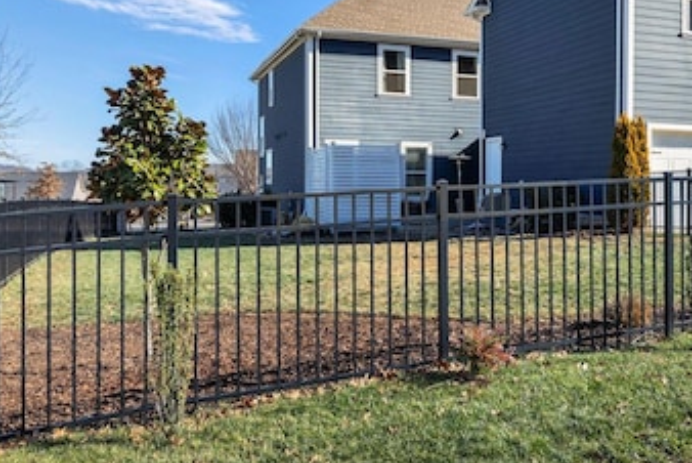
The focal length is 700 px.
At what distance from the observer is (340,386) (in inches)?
195

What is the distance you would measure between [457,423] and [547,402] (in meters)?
0.64

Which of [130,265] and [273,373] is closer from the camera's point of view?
[273,373]

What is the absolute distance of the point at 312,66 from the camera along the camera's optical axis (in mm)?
20268

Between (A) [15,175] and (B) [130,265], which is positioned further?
(A) [15,175]

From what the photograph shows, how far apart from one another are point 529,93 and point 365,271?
8.47 metres

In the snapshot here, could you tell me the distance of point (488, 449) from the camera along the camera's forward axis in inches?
148

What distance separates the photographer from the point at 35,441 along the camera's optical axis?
4404mm

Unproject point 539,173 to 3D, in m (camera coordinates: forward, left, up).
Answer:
(15.93, -4.54, 1.37)

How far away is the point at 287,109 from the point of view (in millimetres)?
23650

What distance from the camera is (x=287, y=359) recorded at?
560cm

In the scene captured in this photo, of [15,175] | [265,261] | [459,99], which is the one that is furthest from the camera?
[15,175]

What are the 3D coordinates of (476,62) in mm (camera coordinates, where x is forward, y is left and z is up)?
(21522, -4111, 5349)

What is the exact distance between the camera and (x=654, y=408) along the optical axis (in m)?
4.19

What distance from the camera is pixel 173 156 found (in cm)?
1042

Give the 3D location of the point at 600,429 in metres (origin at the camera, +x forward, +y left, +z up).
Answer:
(3.96, -1.48, -1.14)

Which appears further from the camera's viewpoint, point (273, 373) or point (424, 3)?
point (424, 3)

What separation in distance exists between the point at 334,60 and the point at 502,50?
17.5 feet

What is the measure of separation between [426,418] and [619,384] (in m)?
1.40

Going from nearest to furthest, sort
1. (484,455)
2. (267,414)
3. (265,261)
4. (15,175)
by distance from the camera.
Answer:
(484,455), (267,414), (265,261), (15,175)

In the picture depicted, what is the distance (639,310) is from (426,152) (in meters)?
15.7

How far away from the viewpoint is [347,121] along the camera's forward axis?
68.1 ft

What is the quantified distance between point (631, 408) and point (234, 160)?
114 ft
